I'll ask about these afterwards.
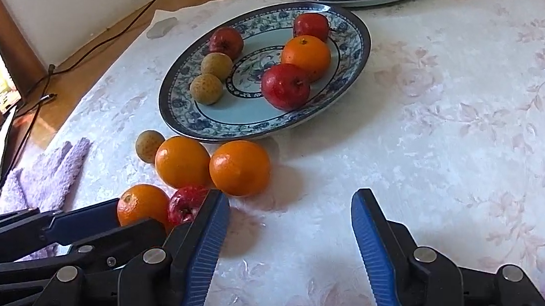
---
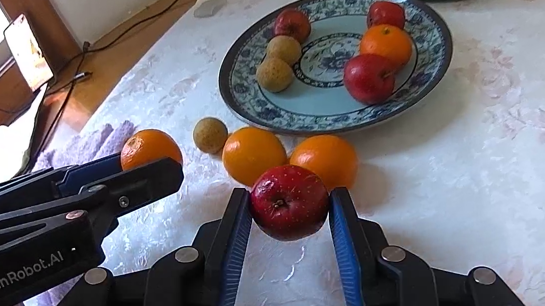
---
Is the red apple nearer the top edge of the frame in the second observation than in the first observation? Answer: no
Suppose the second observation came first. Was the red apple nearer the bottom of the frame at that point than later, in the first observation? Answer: yes
